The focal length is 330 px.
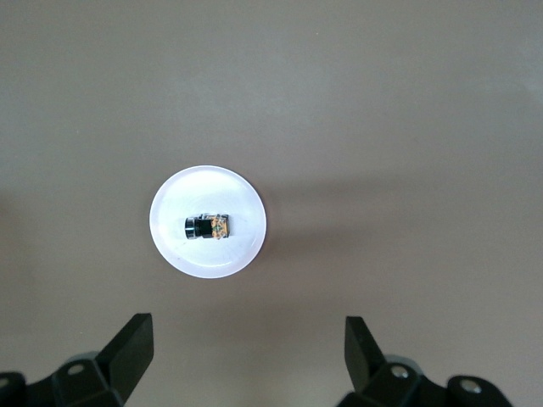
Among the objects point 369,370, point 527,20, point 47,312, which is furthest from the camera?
point 47,312

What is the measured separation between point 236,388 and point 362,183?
43.3cm

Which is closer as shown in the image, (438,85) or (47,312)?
(438,85)

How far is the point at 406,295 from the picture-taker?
56.3 centimetres

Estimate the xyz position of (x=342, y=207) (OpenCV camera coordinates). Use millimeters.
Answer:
(112, 4, 535)

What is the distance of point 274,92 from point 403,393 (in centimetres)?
46.7

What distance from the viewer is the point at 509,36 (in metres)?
0.487

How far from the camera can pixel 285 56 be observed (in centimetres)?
49.1

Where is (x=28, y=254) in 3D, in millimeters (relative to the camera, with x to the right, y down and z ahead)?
(-414, 84, 548)

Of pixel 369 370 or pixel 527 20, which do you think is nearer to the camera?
pixel 369 370

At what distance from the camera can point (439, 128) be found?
0.512 metres

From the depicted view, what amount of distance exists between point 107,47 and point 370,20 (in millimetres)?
394

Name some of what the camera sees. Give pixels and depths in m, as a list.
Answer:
- white plate [208,255]: 0.547 m
- orange switch [205,227]: 0.511 m

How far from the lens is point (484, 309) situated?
56.7 cm

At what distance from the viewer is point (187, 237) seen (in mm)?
514

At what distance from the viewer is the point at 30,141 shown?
513mm

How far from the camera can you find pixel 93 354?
23.01 inches

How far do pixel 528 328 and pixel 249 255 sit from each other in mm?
507
